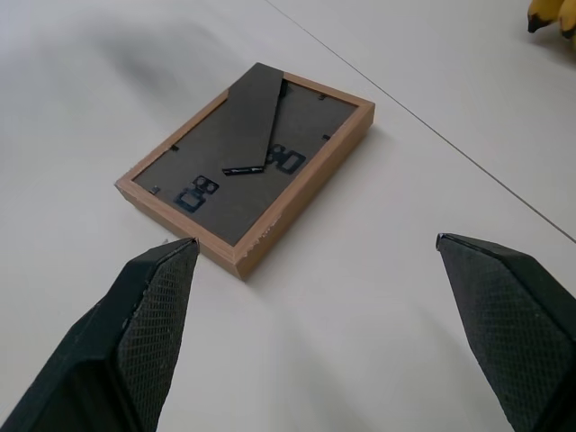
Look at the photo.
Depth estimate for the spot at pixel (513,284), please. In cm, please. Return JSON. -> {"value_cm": 7.0}
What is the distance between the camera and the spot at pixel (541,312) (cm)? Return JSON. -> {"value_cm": 6.2}
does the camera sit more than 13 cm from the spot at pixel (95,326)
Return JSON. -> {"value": false}
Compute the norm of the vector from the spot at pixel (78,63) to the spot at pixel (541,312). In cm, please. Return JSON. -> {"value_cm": 43.9}
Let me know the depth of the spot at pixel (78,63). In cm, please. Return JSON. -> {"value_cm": 36.7}
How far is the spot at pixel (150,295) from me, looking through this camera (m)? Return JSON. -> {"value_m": 0.068}
